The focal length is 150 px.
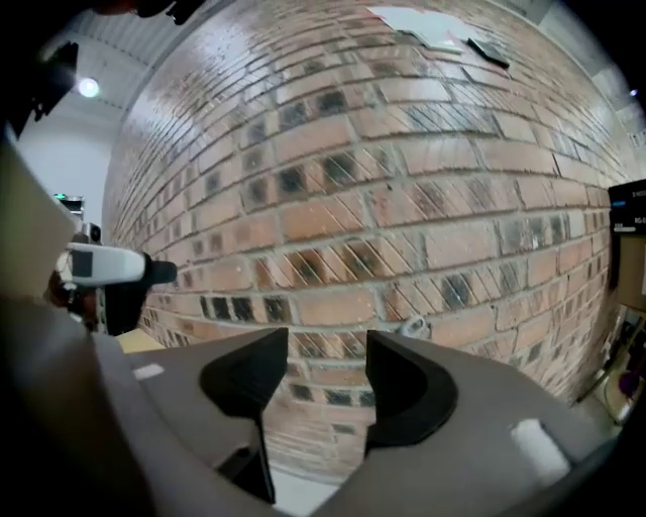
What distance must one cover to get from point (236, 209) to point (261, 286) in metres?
0.133

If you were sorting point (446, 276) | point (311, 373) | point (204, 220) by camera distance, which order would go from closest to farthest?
1. point (446, 276)
2. point (311, 373)
3. point (204, 220)

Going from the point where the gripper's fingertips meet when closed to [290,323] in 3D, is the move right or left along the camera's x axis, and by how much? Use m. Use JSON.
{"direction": "left", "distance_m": 0.049}

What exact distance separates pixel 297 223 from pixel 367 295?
0.134m

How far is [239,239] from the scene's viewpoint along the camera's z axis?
9.01 inches

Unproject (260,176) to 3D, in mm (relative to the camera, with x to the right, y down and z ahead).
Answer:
(-101, -123, 211)

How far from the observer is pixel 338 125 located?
0.176 metres

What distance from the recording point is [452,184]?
0.152 meters

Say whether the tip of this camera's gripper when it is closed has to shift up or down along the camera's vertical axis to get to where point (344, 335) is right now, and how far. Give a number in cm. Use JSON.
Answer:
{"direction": "down", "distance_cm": 6.0}

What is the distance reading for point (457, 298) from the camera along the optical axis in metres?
0.162

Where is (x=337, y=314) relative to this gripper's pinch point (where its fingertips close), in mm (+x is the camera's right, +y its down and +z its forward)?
(22, 28, 95)

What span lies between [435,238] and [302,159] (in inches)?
8.11

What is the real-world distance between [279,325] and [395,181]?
0.266m

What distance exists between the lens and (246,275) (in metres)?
0.231

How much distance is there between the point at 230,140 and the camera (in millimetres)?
220

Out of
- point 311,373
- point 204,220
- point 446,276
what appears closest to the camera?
point 446,276

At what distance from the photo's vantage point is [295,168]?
197mm

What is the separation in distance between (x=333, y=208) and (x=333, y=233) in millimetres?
33

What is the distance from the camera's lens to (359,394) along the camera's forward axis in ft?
0.667

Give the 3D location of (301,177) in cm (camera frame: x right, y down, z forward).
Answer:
(-3.5, -10.9, 19.6)

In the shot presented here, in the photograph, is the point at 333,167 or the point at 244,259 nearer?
the point at 333,167

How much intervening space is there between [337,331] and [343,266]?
0.312 ft

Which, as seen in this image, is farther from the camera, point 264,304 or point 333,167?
point 264,304

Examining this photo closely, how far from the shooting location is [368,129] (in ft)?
0.551

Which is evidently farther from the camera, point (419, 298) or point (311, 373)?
point (311, 373)

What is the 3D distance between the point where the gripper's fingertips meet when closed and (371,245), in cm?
11.9

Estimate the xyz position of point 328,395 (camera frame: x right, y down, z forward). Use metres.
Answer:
(0.004, 0.250, 0.218)
